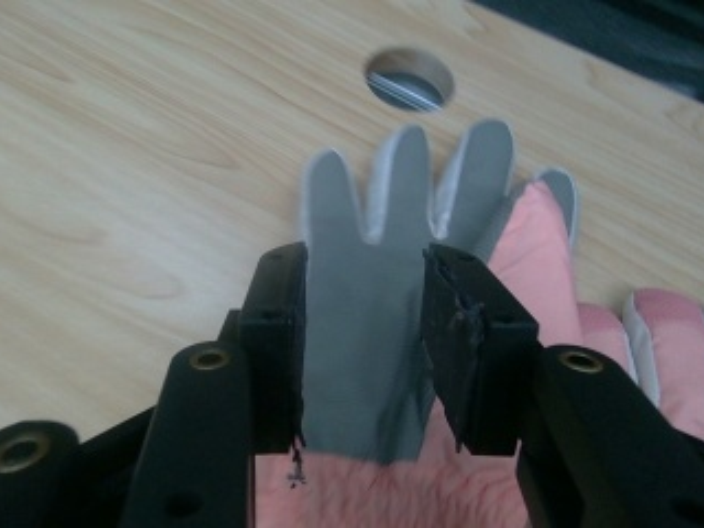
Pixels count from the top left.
Tell me the distance between the camera and pixel (119, 69). (in centimetres) Just the number. Answer: 23.4
I want the depth gap: how far behind pixel (449, 357) is pixel (155, 100)? (in centimetres) Just the number. Answer: 14.0
Tell me which of pixel (328, 218) and the grey palm near (364, 331) is more distant from the lens. Answer: pixel (328, 218)
